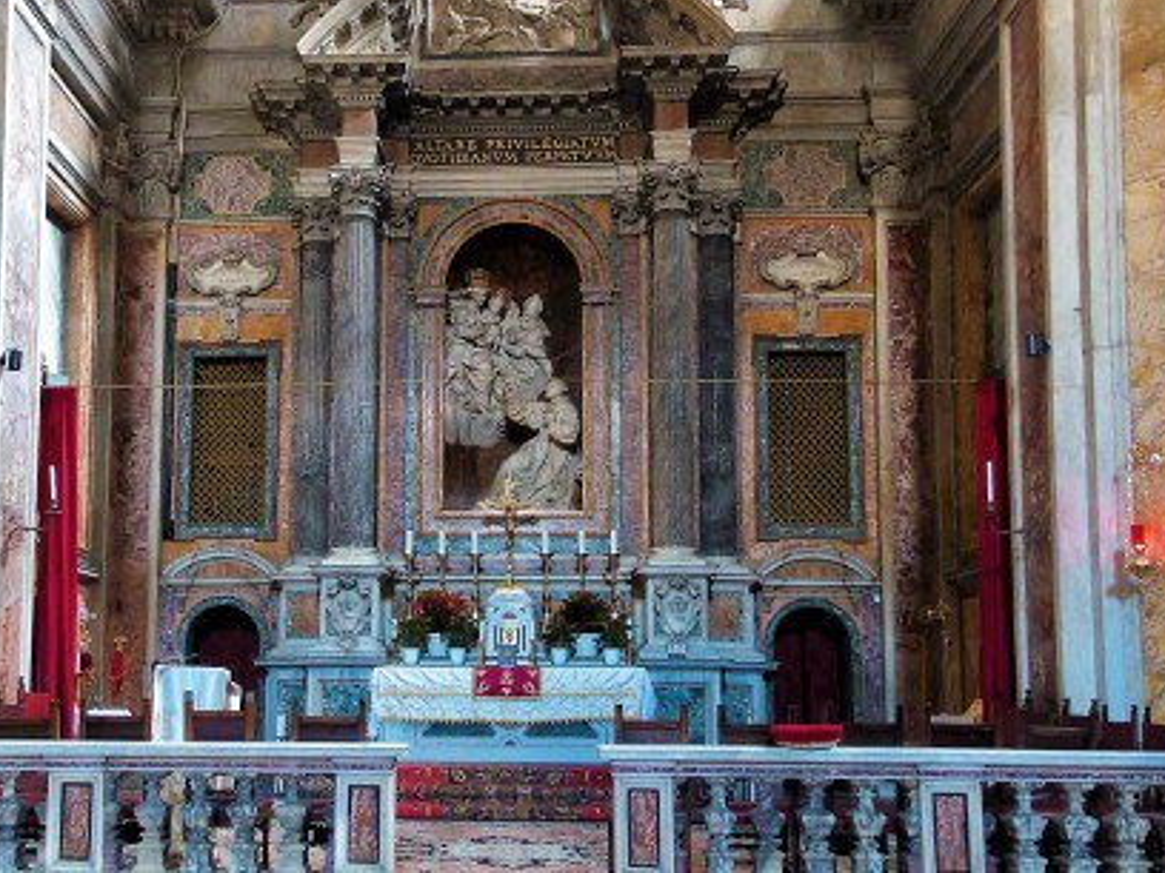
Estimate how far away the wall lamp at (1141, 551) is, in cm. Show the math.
Opposite edges: (1141, 523), (1141, 588)
True size ≈ 39.4 cm
Size in pixels = 588 − 523 = 65 px
Focal length ≈ 2090 px
Depth = focal length × true size / size in pixels = 2090 × 39.4 / 65 = 1266.9 cm
